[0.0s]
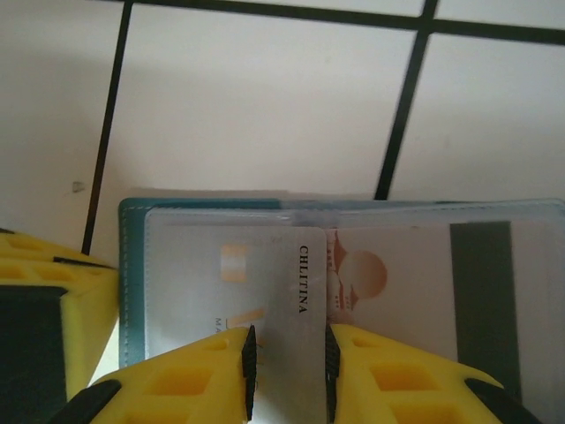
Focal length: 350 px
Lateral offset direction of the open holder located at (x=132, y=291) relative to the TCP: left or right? left
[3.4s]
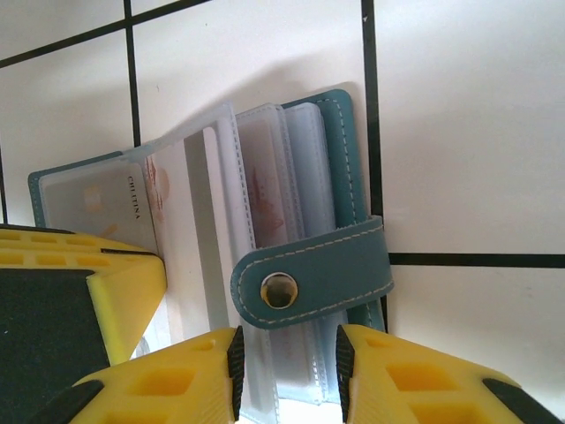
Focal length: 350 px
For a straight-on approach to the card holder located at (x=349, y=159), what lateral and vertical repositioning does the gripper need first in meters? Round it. right by 0.02m, up by 0.04m
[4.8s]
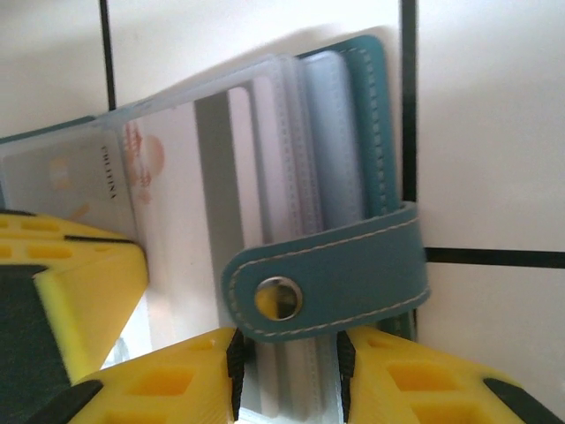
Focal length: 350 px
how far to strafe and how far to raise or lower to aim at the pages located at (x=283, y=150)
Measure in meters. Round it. left by 0.00m, up by 0.05m
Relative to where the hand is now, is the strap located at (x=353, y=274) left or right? right
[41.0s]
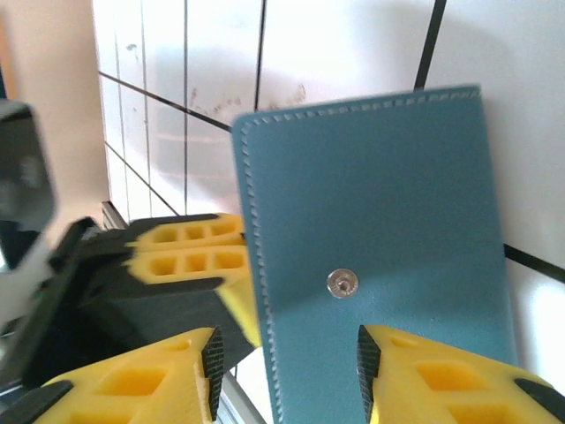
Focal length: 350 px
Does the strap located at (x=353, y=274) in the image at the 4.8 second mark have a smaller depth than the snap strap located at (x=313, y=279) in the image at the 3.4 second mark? yes
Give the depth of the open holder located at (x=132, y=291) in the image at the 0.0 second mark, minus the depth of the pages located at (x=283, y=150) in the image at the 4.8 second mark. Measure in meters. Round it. 0.03m
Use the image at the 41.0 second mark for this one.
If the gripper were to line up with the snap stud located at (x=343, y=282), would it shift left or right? right
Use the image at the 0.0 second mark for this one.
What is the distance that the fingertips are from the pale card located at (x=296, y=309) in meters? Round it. around 0.01m
